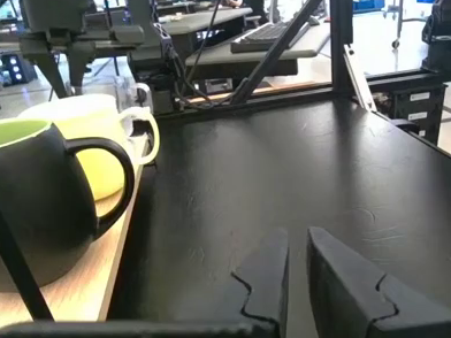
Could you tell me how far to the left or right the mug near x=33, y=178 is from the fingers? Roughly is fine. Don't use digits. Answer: left by sixteen centimetres
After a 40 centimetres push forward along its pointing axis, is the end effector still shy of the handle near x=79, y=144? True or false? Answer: false
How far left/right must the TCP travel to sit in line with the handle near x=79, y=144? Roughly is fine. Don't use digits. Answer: left by fourteen centimetres
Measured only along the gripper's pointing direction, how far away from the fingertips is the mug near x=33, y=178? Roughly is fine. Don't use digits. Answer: thirteen centimetres
